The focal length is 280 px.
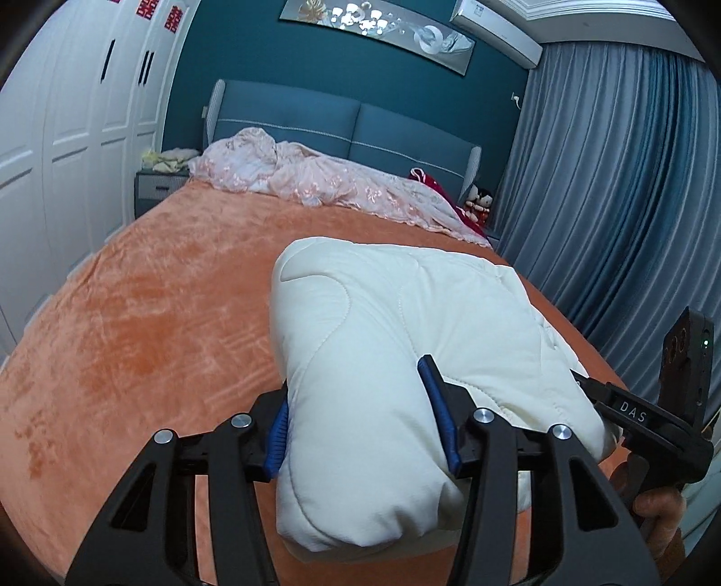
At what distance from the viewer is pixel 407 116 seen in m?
1.625

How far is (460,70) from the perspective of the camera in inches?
60.24

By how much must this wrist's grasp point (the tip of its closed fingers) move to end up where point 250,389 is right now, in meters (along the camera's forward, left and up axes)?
(0.248, 0.164, -0.109)

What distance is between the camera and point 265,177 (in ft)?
4.012

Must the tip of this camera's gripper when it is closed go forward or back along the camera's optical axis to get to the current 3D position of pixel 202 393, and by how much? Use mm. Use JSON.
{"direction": "forward", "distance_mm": 209}

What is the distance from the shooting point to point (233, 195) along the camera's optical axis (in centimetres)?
110.3

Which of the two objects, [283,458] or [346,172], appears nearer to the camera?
[283,458]

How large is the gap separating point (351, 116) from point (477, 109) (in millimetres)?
1055

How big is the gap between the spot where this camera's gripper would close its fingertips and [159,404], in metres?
0.345

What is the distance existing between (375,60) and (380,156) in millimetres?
749

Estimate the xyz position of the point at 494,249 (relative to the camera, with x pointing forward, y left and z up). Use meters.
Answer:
(2.042, -1.087, 0.356)

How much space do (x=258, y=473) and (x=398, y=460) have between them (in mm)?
41

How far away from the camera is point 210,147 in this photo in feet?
3.970

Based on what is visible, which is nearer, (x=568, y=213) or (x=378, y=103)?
(x=568, y=213)

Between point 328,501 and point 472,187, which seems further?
point 472,187

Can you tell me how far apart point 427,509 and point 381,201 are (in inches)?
57.73

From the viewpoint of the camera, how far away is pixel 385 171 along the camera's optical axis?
1.704m

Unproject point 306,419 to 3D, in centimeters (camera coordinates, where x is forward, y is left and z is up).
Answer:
(8.4, 1.7, -4.1)

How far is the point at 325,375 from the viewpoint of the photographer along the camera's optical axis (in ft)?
0.308

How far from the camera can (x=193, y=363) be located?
37.7 cm

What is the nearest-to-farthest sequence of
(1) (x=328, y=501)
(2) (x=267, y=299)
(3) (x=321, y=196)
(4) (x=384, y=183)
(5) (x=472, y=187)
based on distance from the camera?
(1) (x=328, y=501) < (2) (x=267, y=299) < (3) (x=321, y=196) < (4) (x=384, y=183) < (5) (x=472, y=187)

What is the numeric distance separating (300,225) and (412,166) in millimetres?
1134

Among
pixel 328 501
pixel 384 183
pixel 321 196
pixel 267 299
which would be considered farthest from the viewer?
pixel 384 183

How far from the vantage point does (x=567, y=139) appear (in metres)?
1.328

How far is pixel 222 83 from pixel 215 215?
115.4 cm

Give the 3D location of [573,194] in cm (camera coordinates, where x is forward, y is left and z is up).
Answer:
(134.3, -141.2, 66.0)

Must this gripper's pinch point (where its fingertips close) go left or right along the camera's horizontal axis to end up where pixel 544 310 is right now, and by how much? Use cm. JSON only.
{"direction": "right", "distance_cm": 77.8}
